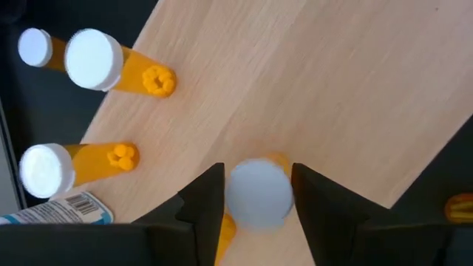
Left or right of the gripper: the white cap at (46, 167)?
left

